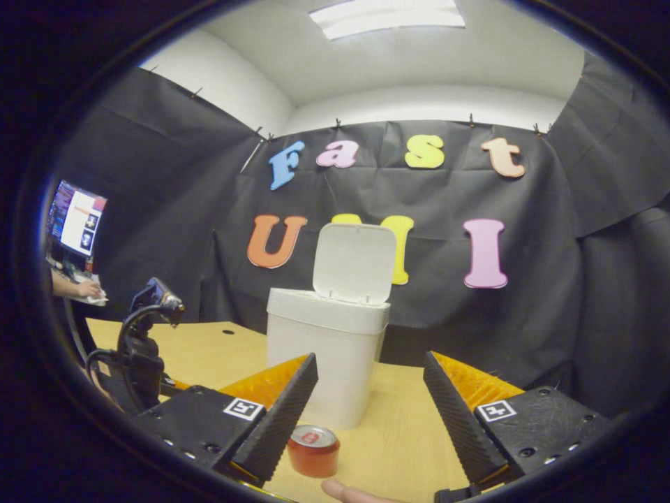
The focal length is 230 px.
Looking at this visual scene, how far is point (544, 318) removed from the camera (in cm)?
50.6

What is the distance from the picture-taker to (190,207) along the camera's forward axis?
97.6 centimetres

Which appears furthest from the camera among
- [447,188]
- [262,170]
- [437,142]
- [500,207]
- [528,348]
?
[262,170]

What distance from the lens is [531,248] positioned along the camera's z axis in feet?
1.941

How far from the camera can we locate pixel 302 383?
115mm

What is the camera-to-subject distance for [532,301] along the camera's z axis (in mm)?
548

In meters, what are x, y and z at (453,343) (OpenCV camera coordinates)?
(0.417, 0.380, 0.655)

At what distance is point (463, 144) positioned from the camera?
33.66 inches

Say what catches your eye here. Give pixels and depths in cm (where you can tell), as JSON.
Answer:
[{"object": "monitor", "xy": [75, 217]}, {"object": "bin", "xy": [328, 349], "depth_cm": 31.8}, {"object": "can", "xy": [313, 450]}]

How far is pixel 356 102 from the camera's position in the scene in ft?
5.304

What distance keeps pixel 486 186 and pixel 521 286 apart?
1.618 ft

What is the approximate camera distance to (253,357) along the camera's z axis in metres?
0.644

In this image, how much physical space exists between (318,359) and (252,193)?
114.5cm

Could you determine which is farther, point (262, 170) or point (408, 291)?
point (262, 170)

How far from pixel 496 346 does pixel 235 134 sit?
1.891 meters

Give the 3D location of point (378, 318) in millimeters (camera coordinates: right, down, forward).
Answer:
(65, 119, 325)

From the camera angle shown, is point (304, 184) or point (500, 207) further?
point (304, 184)

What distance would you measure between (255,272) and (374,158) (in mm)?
866
